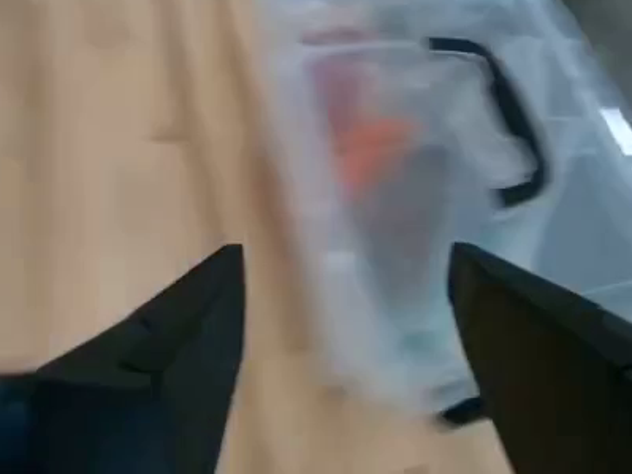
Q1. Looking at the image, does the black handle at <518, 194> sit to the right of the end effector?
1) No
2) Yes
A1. 2) Yes

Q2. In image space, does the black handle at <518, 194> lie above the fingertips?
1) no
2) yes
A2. 2) yes

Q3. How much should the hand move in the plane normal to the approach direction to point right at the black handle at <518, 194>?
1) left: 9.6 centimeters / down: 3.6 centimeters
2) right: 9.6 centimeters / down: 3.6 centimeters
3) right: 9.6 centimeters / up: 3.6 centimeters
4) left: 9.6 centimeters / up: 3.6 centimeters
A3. 2) right: 9.6 centimeters / down: 3.6 centimeters

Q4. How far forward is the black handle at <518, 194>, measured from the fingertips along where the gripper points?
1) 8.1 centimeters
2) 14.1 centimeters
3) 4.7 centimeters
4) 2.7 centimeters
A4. 2) 14.1 centimeters

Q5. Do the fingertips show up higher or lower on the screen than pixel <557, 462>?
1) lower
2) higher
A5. 2) higher

